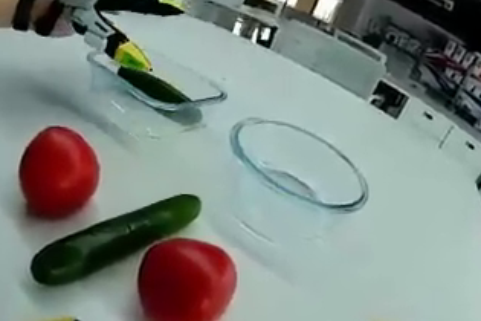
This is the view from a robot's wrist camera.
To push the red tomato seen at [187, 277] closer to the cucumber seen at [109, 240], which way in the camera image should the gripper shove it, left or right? left
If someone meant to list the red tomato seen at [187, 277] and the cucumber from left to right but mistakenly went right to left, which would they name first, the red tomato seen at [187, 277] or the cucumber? the red tomato
